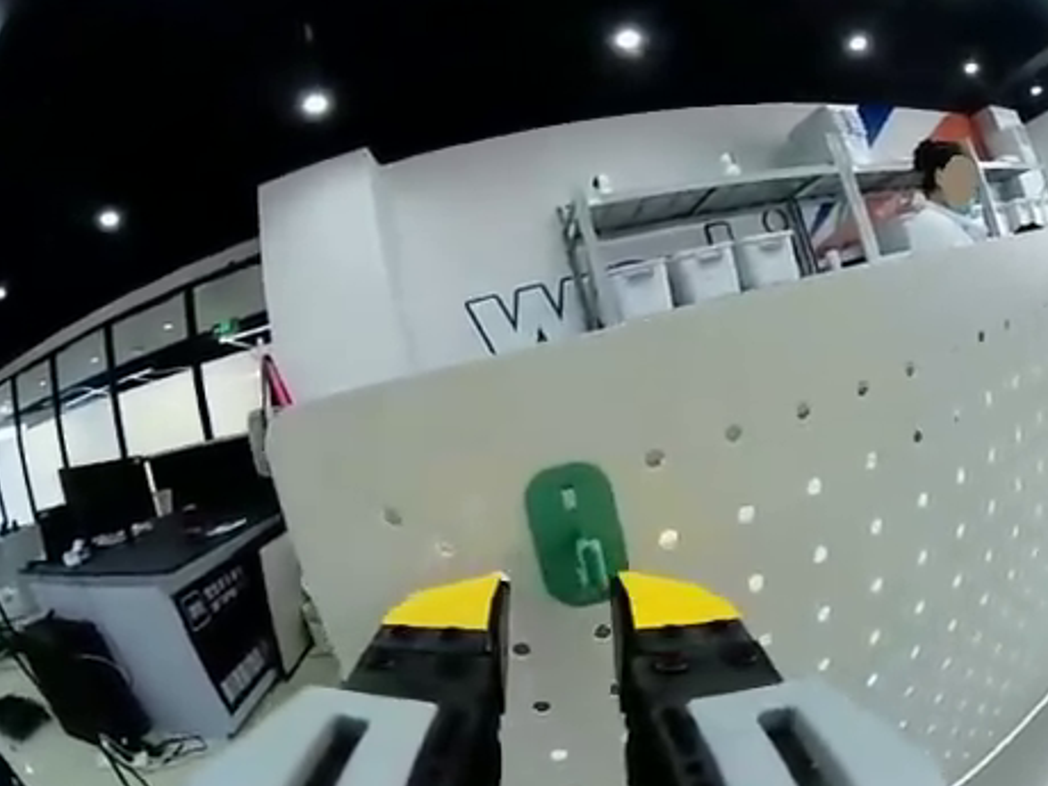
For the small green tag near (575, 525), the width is 1.0 in.
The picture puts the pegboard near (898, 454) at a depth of 5.4 in.
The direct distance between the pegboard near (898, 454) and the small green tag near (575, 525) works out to 4.7 in.
